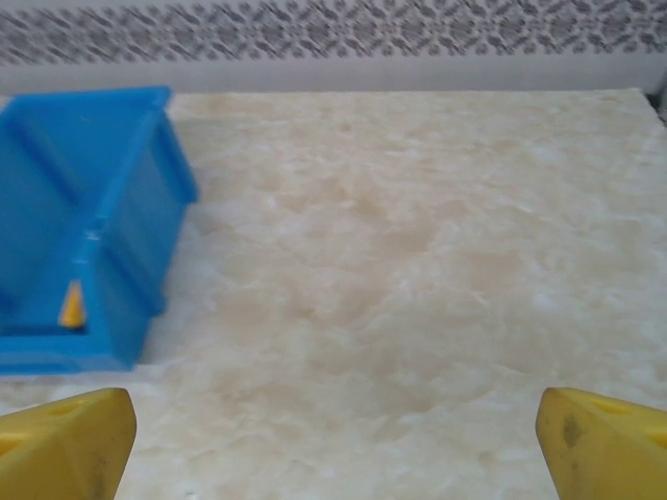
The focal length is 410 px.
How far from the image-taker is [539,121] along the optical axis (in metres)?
0.489

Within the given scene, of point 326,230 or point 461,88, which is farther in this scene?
point 461,88

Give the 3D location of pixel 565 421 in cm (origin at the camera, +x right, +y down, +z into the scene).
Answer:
(4.8, 3.5, 8.4)

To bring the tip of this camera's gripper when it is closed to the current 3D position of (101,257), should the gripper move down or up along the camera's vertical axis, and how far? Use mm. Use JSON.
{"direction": "up", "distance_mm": 33}

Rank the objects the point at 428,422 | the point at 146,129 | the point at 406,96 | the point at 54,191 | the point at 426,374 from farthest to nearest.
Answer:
the point at 406,96, the point at 54,191, the point at 146,129, the point at 426,374, the point at 428,422

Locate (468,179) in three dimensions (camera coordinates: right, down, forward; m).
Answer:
(0.143, -0.079, 0.434)

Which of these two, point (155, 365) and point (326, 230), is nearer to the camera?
point (155, 365)

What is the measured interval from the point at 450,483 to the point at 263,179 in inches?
13.26

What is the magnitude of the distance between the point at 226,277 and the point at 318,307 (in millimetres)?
91

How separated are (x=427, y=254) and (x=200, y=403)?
22.7 cm

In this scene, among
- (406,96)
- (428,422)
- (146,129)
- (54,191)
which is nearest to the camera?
(428,422)

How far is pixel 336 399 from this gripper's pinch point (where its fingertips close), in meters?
0.218

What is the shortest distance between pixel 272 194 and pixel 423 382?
24.6cm

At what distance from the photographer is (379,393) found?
0.300m

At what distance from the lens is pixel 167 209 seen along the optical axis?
1.241 feet

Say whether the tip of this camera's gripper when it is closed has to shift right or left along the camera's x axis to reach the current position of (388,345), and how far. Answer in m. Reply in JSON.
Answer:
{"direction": "right", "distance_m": 0.042}

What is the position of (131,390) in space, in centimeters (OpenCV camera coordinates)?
(-15.6, 10.5, 31.3)

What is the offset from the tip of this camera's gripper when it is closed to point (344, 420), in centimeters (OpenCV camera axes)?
(0.7, 8.2, 19.7)

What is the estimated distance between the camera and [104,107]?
0.377m

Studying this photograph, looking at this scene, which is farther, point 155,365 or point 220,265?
point 220,265

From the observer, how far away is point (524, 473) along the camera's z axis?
0.262m

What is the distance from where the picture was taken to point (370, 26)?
1.678ft

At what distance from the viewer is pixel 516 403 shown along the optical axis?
290 millimetres

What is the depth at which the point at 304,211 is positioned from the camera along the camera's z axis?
0.418 m

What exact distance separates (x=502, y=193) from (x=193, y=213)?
0.321m

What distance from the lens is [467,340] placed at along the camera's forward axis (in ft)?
1.055

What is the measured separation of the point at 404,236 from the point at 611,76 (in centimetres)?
39.1
